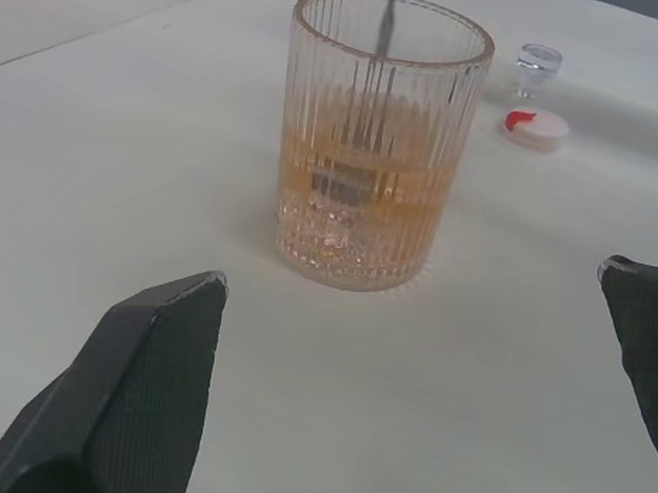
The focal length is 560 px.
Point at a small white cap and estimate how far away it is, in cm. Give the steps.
Pixel: (538, 128)
Opposite edges: (506, 118), (566, 138)
Size in pixels = √((566 - 506)² + (138 - 118)²) = 63 px
Actual size ≈ 3.9 cm
Depth = focal length · actual size / size in pixels = 560 · 3.9 / 63 = 34.7 cm
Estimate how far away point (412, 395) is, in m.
0.18
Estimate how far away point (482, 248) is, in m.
0.25
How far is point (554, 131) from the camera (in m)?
0.35
